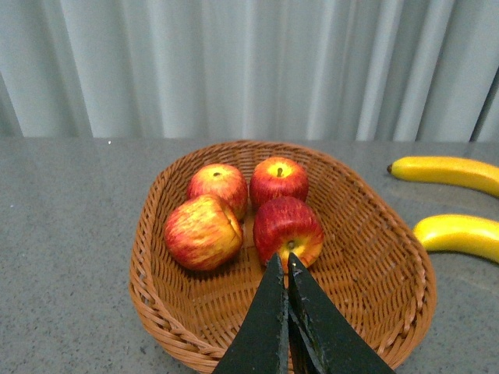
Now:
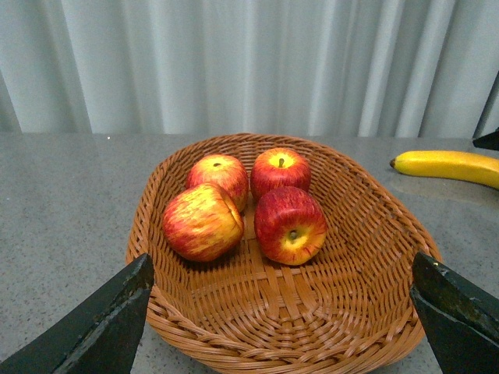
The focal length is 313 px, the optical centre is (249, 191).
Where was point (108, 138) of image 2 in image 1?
[109, 142]
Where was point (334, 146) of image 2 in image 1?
[333, 149]
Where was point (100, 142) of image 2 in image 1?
[101, 146]
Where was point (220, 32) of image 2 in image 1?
[219, 37]
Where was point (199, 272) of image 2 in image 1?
[200, 280]
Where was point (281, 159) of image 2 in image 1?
[280, 168]
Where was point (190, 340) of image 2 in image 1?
[192, 353]
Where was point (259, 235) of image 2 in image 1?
[257, 245]
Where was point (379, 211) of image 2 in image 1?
[374, 221]
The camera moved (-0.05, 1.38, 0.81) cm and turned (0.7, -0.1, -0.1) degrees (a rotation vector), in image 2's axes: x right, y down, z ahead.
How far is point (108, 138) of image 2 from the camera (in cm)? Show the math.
Match in image 1: (109, 142)
Lens distortion: small
Without the rotation = (109, 142) rotated by (-0.7, 0.1, 0.1) degrees = (110, 146)
Parallax in y = 146 - 138 = 8 px, too small to triangulate
Depth by eye ~ 60.0 cm
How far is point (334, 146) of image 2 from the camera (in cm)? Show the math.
Match in image 1: (333, 149)
Lens distortion: small
Without the rotation = (333, 149) rotated by (-0.7, 0.1, 0.1) degrees = (334, 153)
Parallax in y = 153 - 146 = 7 px, too small to triangulate
Depth by eye ~ 59.4 cm
